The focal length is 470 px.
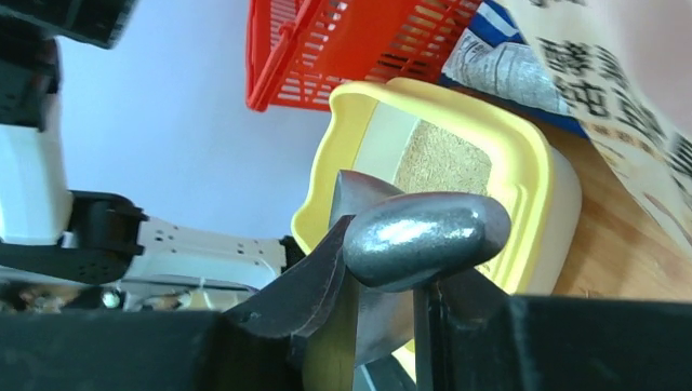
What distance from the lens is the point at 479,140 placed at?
400 millimetres

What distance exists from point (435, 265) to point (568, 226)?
0.358m

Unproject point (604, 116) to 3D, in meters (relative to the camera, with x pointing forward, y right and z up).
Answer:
(0.216, 0.128, 0.039)

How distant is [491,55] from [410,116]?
22.4 cm

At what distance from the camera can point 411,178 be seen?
2.186 feet

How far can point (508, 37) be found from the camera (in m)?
0.468

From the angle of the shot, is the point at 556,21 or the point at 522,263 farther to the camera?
the point at 522,263

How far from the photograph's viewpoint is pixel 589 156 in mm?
414

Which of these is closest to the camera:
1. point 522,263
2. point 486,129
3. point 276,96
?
point 522,263

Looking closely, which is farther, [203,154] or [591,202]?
[203,154]

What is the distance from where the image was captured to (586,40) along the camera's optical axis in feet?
0.590

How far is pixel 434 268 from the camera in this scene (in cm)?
7.7

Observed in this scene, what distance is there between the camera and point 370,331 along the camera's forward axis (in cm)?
16.5

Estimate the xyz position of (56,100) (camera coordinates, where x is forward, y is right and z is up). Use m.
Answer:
(0.416, -0.249, 0.082)

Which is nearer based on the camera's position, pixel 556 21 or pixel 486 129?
pixel 556 21

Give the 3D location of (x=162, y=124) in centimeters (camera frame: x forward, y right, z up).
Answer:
(86.3, -33.0, 12.9)

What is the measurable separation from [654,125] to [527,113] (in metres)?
0.311

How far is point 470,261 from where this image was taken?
7.2 cm

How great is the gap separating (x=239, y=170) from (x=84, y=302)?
0.346m

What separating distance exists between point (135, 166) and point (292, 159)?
29.1 cm

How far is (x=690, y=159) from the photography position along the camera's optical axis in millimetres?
148

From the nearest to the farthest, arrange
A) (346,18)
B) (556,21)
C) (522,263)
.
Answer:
(556,21) → (522,263) → (346,18)

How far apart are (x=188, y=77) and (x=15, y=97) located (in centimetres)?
48.4
